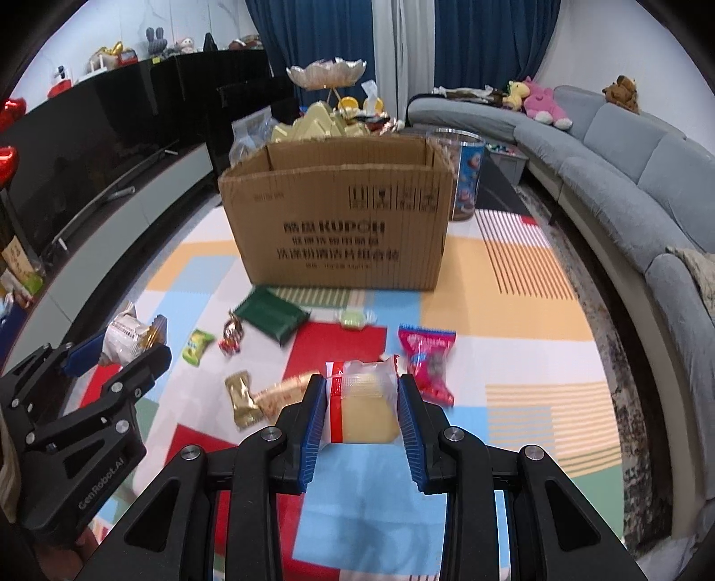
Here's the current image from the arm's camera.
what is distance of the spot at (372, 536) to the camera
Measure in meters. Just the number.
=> 0.159
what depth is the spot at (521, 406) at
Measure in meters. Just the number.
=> 0.223
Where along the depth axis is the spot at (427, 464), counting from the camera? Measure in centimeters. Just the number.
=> 6.4
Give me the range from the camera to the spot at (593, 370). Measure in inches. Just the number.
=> 9.2
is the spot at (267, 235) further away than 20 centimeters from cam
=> Yes
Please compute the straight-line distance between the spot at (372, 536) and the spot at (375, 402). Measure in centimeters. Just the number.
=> 14.9
